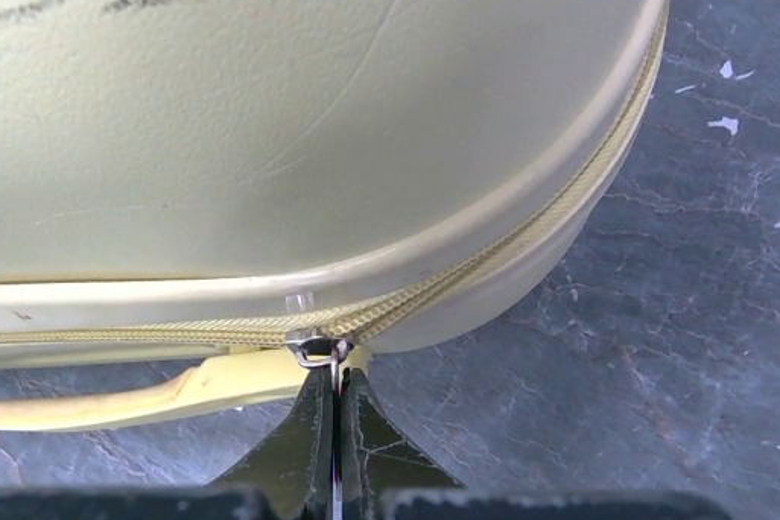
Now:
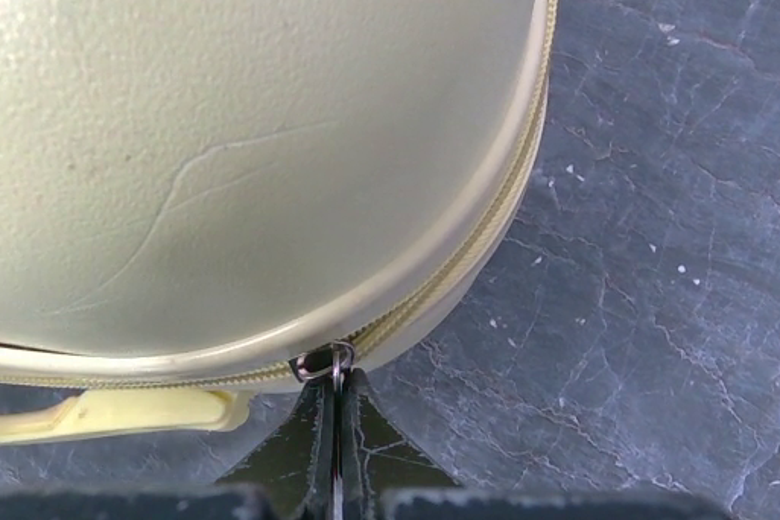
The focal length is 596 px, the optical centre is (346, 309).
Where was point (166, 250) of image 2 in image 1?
moved
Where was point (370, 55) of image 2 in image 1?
out of view
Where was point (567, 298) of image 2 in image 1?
out of view
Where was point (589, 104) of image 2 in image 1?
out of view
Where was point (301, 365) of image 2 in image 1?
moved
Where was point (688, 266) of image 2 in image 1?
out of view
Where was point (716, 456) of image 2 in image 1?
out of view
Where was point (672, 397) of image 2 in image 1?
out of view
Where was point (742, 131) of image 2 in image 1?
out of view
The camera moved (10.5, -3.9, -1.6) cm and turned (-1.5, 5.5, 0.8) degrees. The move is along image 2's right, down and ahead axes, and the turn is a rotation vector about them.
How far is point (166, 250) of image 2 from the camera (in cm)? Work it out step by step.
In image 1: it moved, so can't triangulate
Depth ≈ 8.9 cm
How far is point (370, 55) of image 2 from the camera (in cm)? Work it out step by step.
In image 1: out of view, so can't triangulate
Depth ≈ 7.7 cm
